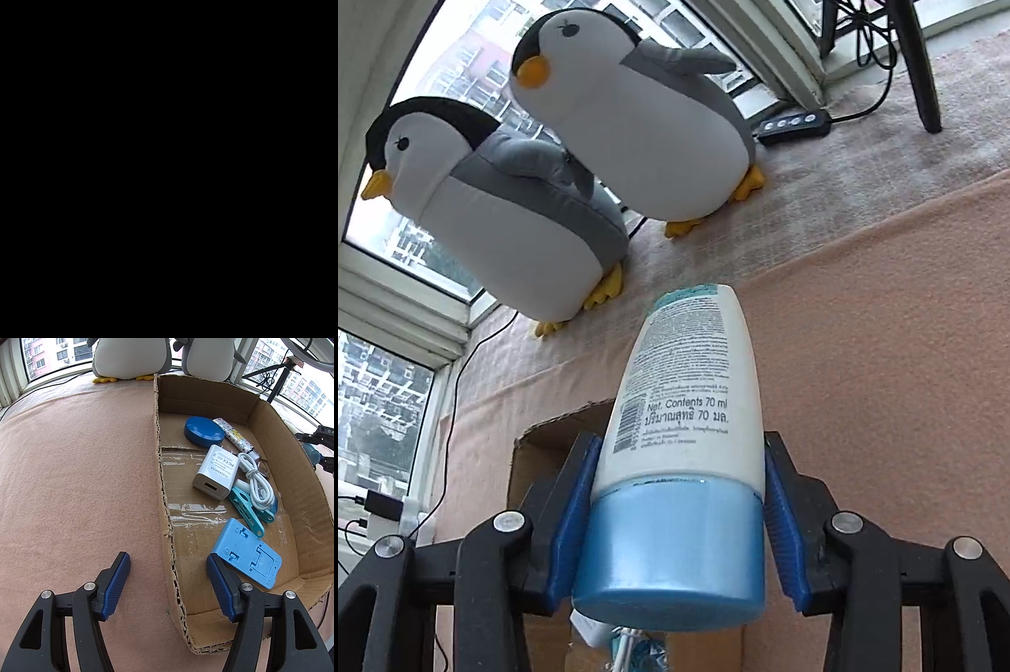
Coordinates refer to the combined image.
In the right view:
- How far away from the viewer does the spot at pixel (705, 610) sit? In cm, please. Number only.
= 7.0
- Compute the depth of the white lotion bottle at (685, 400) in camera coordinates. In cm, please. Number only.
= 10.0
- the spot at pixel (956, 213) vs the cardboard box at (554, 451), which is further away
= cardboard box at (554, 451)
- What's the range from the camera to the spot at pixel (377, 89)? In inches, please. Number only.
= 11.5
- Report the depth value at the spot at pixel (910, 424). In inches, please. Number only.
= 6.7
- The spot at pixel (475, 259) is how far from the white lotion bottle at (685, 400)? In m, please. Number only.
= 0.348
